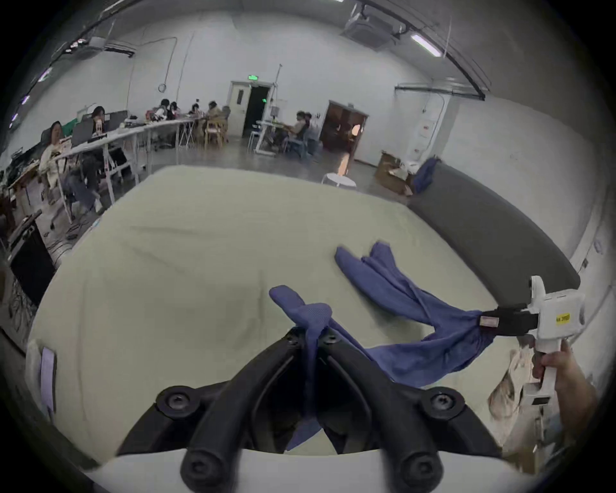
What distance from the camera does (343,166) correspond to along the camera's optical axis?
513.2cm

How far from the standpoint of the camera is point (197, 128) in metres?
3.644

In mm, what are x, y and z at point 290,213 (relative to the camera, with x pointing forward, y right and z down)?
(783, -79, -147)

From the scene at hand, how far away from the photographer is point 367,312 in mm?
459

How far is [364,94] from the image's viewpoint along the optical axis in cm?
506.1

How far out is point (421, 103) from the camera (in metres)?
5.229

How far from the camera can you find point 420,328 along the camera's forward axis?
446 millimetres

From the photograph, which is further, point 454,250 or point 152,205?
point 454,250

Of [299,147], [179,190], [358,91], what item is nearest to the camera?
[179,190]

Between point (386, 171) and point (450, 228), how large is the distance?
397.1 cm

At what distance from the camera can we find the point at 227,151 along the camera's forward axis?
11.713 ft

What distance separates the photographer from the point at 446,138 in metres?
5.159

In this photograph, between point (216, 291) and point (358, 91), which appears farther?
point (358, 91)

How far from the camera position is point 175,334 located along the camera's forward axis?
278mm

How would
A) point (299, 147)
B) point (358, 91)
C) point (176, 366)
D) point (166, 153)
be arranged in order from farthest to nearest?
point (358, 91), point (299, 147), point (166, 153), point (176, 366)

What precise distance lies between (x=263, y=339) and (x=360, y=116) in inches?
308.08

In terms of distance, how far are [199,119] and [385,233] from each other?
5208 mm

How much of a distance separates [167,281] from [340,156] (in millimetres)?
7466

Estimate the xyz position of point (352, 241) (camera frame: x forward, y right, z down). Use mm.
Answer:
(724, 179, -21)

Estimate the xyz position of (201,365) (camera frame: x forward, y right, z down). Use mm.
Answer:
(253, -198, 219)

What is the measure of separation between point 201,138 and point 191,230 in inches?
196.37

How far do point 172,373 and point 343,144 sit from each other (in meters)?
7.841

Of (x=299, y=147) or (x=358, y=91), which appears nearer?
(x=299, y=147)
